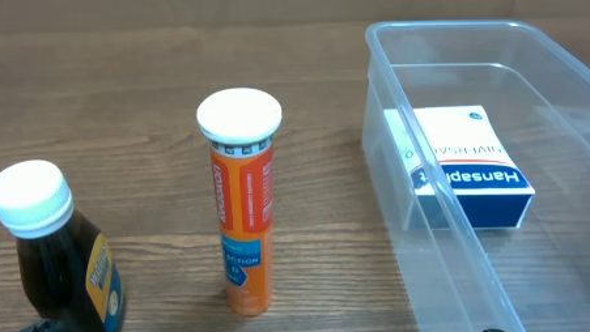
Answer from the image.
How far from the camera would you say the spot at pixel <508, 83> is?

~354 mm

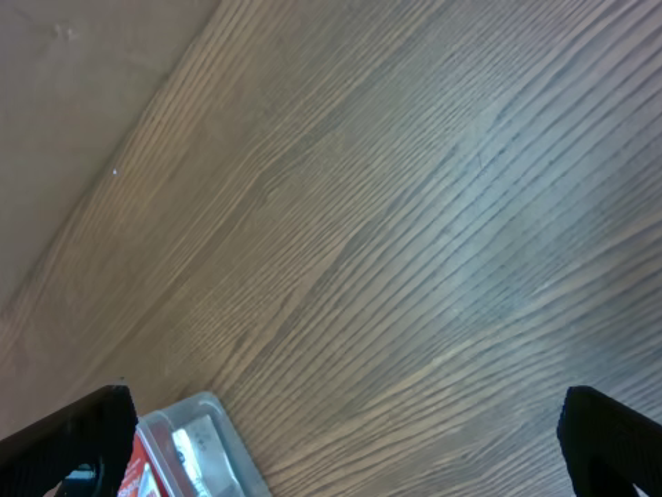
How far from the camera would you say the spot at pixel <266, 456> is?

~440 mm

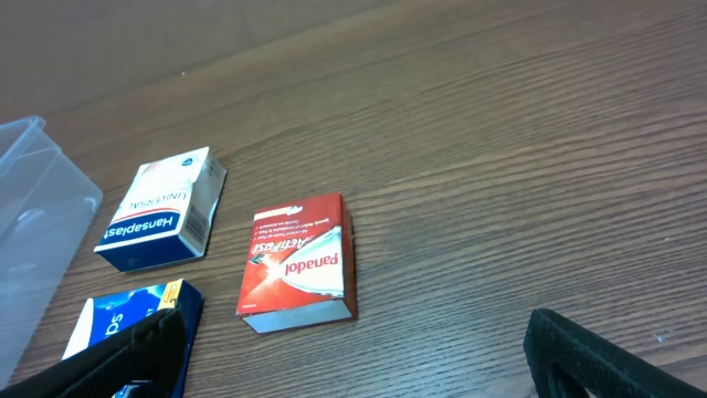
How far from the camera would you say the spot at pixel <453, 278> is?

~233 mm

